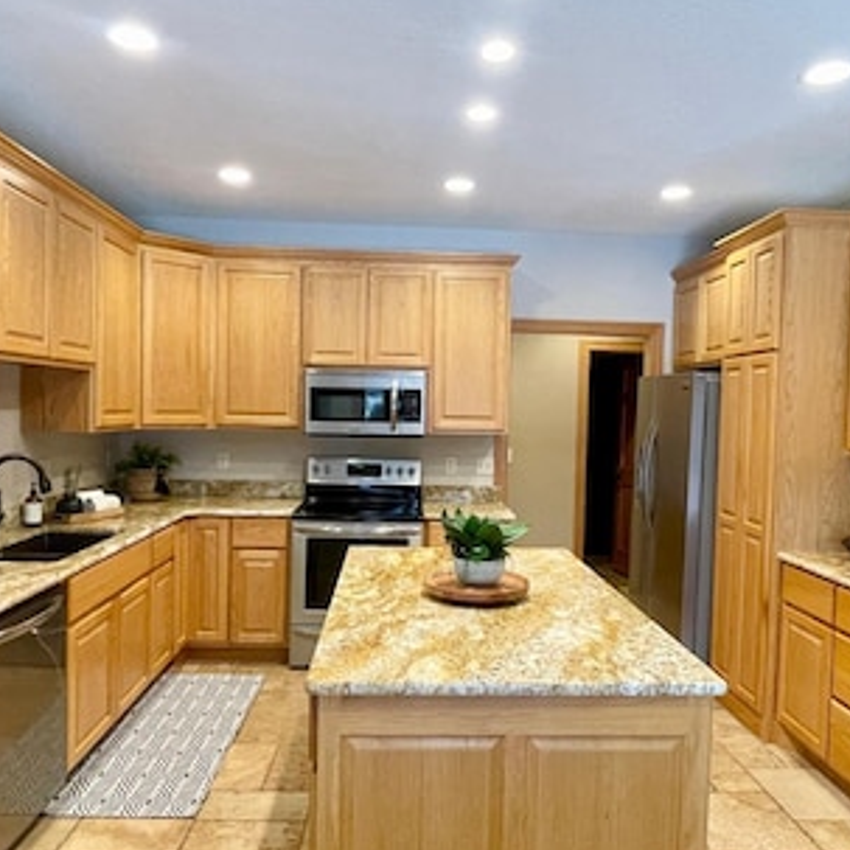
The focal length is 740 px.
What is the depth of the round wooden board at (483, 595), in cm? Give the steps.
Opposite edges: (423, 591), (529, 590)
True size ~ 33.0 cm
Size in the image = sqrt((529 - 423)**2 + (591 - 590)**2) = 106 px
Depth = focal length * true size / size in the image = 740 * 33.0 / 106 = 230.4 cm
